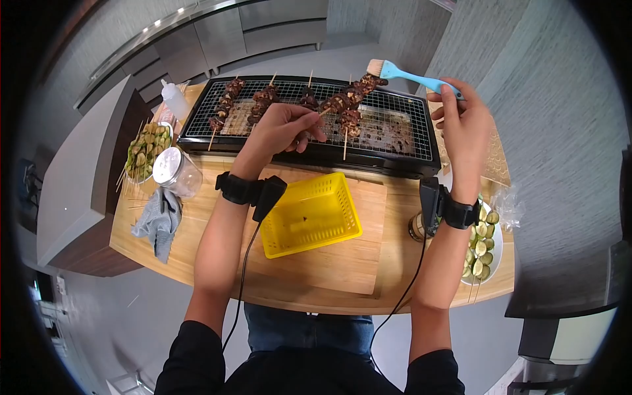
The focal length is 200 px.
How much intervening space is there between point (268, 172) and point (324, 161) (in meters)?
0.122

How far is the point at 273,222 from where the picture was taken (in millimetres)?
364

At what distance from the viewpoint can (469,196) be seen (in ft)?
0.659

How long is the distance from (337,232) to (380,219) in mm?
89

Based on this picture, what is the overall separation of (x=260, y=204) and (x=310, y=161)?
0.180m

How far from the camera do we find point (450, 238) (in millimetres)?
234

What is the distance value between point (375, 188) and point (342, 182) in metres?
0.092

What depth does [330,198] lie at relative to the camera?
0.386 metres

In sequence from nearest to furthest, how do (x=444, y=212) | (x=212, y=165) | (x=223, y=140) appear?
(x=444, y=212) → (x=223, y=140) → (x=212, y=165)

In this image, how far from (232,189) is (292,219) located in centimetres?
14.5

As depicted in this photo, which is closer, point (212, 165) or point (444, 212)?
point (444, 212)

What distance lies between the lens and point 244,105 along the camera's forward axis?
478 mm

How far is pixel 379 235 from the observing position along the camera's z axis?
0.372 meters

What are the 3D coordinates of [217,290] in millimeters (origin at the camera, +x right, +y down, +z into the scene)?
(-175, 154, 266)

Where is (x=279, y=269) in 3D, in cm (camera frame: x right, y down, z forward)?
(-8.4, 13.5, 34.2)

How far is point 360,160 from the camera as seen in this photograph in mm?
435

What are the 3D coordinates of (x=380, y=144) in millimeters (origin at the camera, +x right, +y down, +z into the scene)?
(127, -119, 449)

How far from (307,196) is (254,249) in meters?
0.142

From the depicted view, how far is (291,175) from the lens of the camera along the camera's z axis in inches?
15.98

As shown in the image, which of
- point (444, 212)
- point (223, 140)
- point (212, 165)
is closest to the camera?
point (444, 212)

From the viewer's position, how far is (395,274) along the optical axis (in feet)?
1.175
